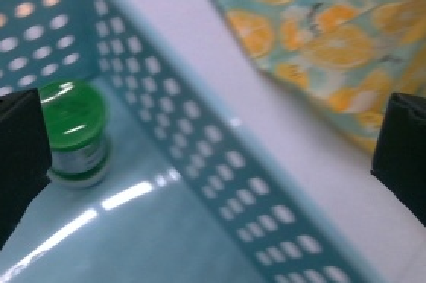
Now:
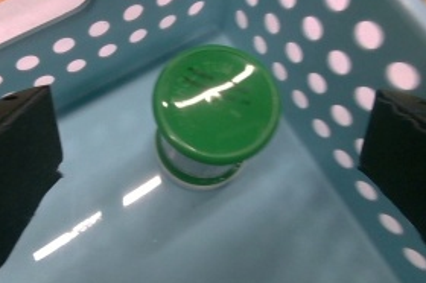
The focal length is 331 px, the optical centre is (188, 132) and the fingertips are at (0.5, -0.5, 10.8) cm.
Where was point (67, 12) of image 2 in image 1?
out of view
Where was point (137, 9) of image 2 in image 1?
[21, 61]
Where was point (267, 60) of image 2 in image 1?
[122, 91]
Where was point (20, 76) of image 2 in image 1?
out of view
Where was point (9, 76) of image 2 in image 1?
out of view
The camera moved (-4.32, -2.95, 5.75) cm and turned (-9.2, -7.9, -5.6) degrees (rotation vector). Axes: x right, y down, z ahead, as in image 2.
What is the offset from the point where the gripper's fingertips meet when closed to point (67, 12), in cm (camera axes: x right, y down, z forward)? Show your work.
Same point in image 1: out of view, so can't triangulate
Depth ≈ 11.7 cm
Right of the camera = (x − centre x) × depth ÷ focal length = (67 − 188) × 11.7 ÷ 331 = -4.3 cm
Down from the camera = (y − centre y) × depth ÷ focal length = (12 − 132) × 11.7 ÷ 331 = -4.2 cm
Offset = (right, down, depth) − fingertips = (-4.3, -4.2, 11.7) − (0.5, -0.5, 10.8) = (-4.8, -3.7, 0.9) cm
Between the fingers? no
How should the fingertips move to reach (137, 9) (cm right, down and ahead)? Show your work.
Same point in image 1: (21, 61)
Lens distortion: small
Corrected for the turn = (21, 61) rotated by (9.2, 7.9, 5.6) degrees = (78, -5)
Parallax in x = 78 − 137 = -59 px
Pixels from centre = 78 − 188 = -110 px
Depth = (focal length × move right − pixels from centre × move ahead) ÷ parallax = (331 × (-4.32) − (-110) × 5.75) ÷ (-59) = (-1429.92 − (-632.5)) ÷ (-59) = -797.42 ÷ (-59) = 13.5 cm
Right of the camera = (x − centre x) × depth ÷ focal length = (137 − 188) × 13.5 ÷ 331 = -2.1 cm
Down from the camera = (y − centre y) × depth ÷ focal length = (9 − 132) × 13.5 ÷ 331 = -5.0 cm
Offset = (right, down, depth) − fingertips = (-2.1, -5.0, 13.5) − (0.5, -0.5, 10.8) = (-2.6, -4.5, 2.7) cm
Between the fingers? no
